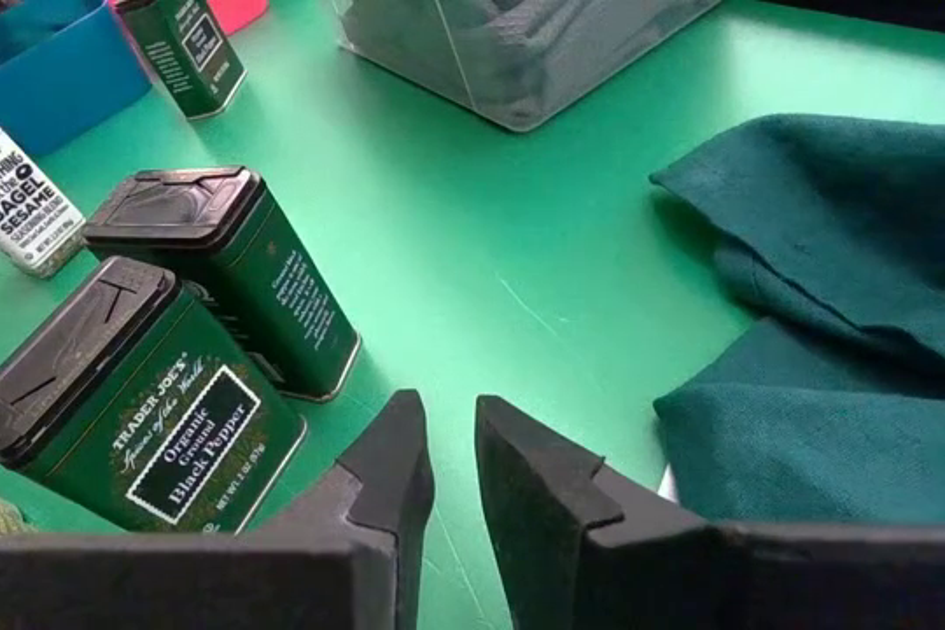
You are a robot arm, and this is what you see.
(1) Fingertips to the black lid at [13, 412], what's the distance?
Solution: Roughly 3.8 inches
